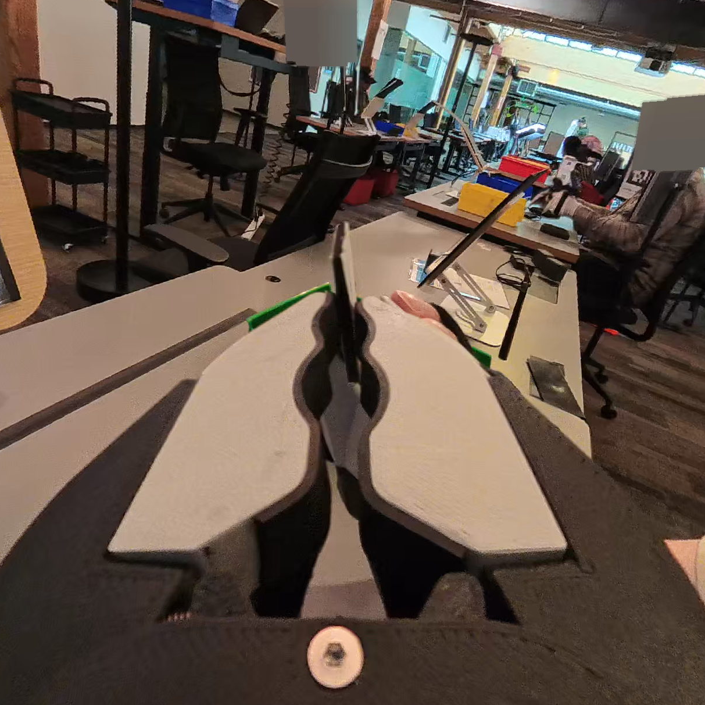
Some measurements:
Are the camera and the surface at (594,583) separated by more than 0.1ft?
Yes.
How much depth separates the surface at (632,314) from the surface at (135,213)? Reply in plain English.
From the viewpoint, the surface at (135,213) is farther than the surface at (632,314) by approximately 3.3ft.
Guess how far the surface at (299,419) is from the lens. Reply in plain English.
The depth at the surface at (299,419) is 0.3ft.
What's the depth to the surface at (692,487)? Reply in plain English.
Seen from the camera, the surface at (692,487) lies at a depth of 6.5ft.
